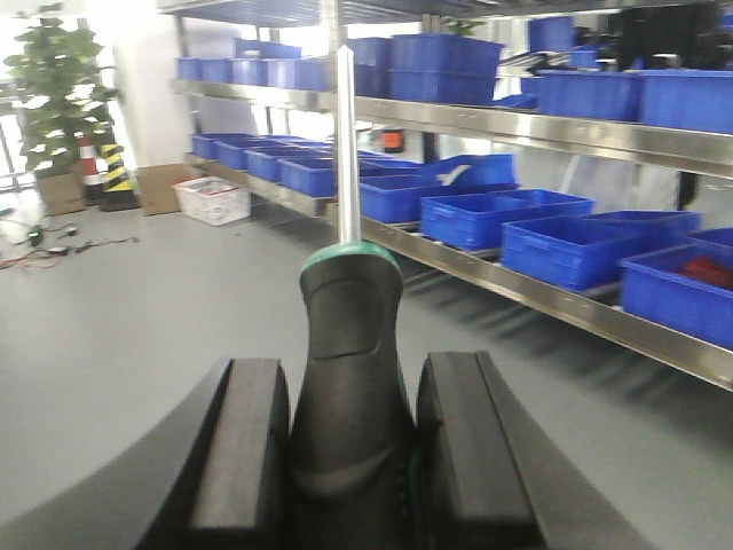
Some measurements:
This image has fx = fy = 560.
In camera coordinates, the spot at (20, 275) has a depth of 3.1m.
In camera coordinates, the spot at (221, 284) has a depth of 2.9m.
In camera coordinates, the spot at (402, 48) has a depth of 2.7m.
In camera coordinates, the spot at (641, 301) has a depth of 1.6m.
